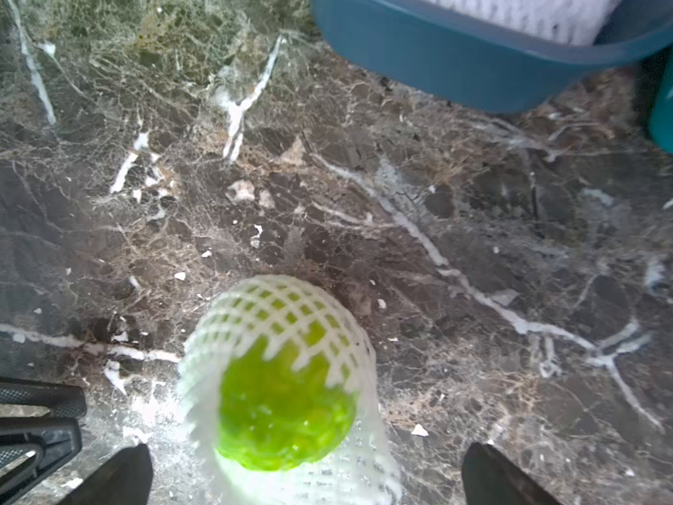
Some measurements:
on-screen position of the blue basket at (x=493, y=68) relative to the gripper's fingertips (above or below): Above.
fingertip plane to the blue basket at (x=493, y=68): 88 millimetres.
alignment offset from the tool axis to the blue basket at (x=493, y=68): Right by 75 millimetres; up by 101 millimetres.
